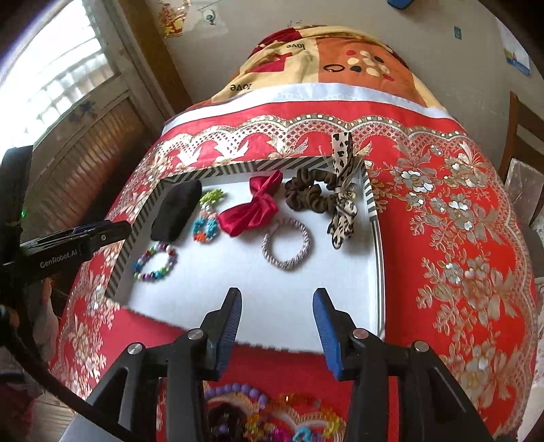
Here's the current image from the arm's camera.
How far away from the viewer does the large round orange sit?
This photo doesn't show any large round orange.
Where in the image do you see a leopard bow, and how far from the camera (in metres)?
(342,203), 0.202 m
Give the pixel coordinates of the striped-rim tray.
(217,171)
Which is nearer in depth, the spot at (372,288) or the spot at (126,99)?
The spot at (372,288).
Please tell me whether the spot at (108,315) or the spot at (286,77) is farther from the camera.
The spot at (286,77).
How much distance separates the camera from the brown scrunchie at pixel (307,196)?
0.232 m.
